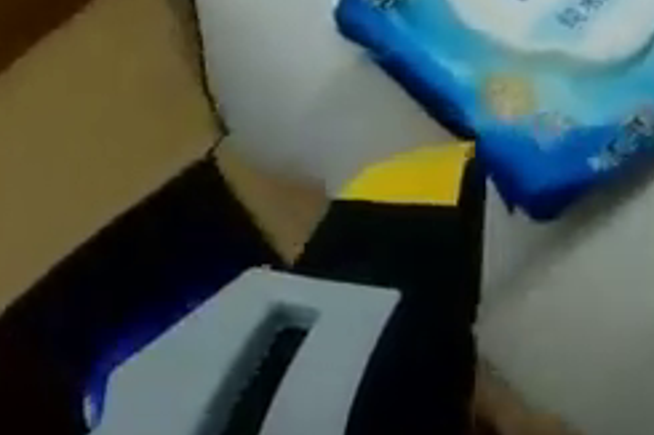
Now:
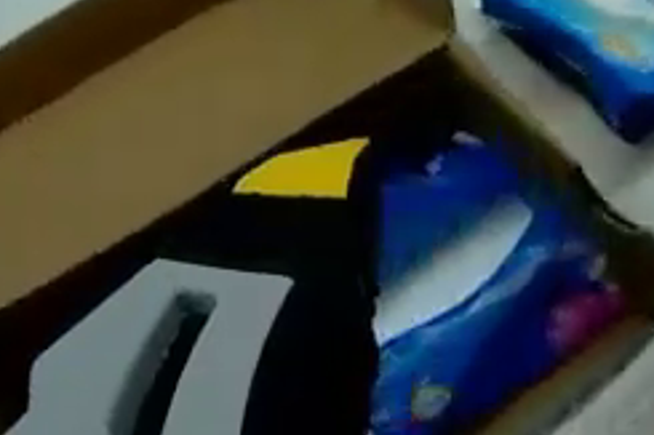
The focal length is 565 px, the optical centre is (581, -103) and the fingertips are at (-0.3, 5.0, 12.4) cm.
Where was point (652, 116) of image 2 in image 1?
[564, 197]
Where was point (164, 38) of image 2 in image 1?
out of view
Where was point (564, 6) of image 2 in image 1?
[440, 33]
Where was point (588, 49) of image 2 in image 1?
[467, 104]
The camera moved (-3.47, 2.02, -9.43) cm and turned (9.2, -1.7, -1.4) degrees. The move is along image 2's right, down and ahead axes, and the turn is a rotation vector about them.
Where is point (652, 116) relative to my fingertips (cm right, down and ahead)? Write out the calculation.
In image 1: (564, 197)
Lens distortion: large, but it mostly cancels out here
With the camera's turn undone = (564, 197) rotated by (-9.2, 1.7, 1.4) degrees = (571, 325)
Parallax in y = 325 − 116 = 209 px
Pixels from centre = 325 − (-103) = 428 px
Depth = (focal length × move down − pixels from centre × move ahead) ÷ parallax = (565 × 2.02 − 428 × (-9.43)) ÷ 209 = (1141.3 − (-4036.04)) ÷ 209 = 5177.34 ÷ 209 = 24.8 cm
Right of the camera ≈ 3.3 cm
Down from the camera ≈ 10.2 cm
Offset = (right, down, depth) − fingertips = (3.3, 10.2, 24.8) − (-0.3, 5.0, 12.4) = (3.6, 5.2, 12.4) cm
If I closed now, would that point be between the fingertips? no
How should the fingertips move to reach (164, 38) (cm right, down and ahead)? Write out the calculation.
In image 1: out of view, so can't triangulate
Depth ≈ 22.9 cm
Right of the camera ≈ -21.8 cm
Down from the camera ≈ 7.4 cm
Offset = (right, down, depth) − fingertips = (-21.8, 7.4, 22.9) − (-0.3, 5.0, 12.4) = (-21.5, 2.4, 10.5) cm
If I closed now, would that point be between the fingertips? no
